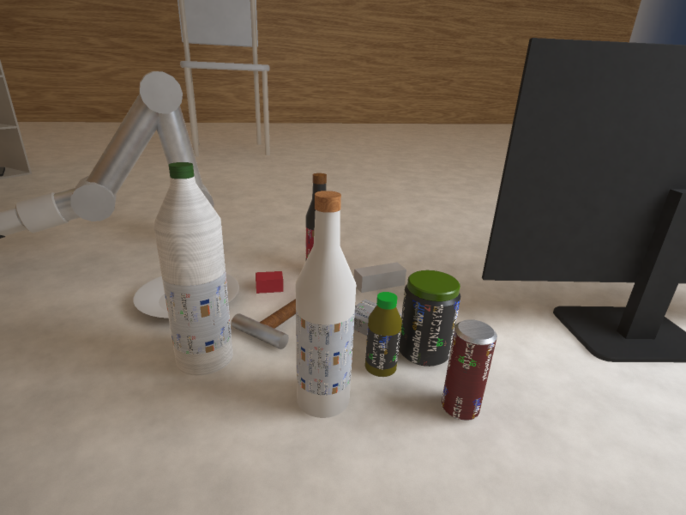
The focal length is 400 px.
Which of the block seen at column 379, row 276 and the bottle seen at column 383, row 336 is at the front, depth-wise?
bottle
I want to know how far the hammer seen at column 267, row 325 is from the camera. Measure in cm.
70.2
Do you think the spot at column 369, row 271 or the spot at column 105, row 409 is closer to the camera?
spot at column 105, row 409
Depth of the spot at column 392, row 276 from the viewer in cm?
88.7
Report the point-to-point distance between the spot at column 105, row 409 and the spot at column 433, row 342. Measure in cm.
47.6
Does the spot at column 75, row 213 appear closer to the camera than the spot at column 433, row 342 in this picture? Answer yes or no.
No.
